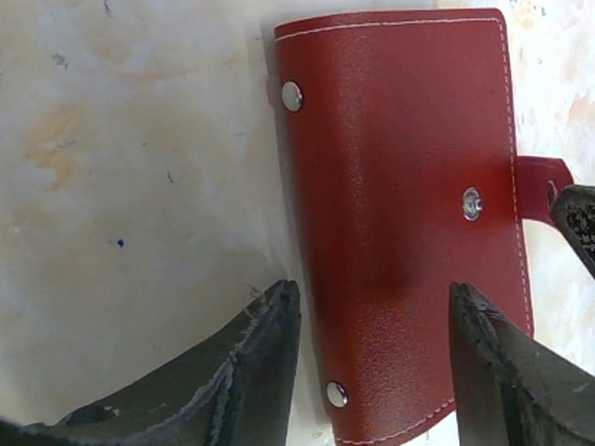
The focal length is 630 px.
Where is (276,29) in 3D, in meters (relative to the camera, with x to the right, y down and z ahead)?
(-0.004, -0.044, 0.141)

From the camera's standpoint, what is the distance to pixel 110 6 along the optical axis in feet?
0.406

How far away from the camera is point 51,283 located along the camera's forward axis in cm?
12.1

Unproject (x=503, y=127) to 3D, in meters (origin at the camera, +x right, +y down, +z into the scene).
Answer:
(0.059, -0.027, 0.172)

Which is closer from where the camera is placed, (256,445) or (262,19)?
(256,445)

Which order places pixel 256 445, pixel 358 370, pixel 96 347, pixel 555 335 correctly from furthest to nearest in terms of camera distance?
pixel 555 335 → pixel 358 370 → pixel 96 347 → pixel 256 445

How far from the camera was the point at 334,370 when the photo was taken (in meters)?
0.155

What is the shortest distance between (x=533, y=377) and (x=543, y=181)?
104 mm

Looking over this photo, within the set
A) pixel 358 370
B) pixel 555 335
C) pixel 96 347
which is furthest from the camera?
pixel 555 335

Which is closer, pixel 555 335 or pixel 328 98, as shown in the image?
pixel 328 98

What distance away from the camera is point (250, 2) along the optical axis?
0.143m

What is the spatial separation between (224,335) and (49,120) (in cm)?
5.1

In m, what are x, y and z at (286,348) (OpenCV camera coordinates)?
(-0.002, 0.026, 0.129)

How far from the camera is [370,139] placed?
0.145 meters

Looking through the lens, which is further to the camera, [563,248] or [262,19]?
[563,248]

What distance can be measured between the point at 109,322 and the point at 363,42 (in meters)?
0.081

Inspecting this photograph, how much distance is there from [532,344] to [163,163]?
0.081 metres

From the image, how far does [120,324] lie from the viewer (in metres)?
0.130

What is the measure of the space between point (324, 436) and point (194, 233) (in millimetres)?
68

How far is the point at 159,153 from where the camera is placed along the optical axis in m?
0.132

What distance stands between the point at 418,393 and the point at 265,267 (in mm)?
53

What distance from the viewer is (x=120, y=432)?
0.215 ft

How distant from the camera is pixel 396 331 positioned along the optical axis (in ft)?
0.508
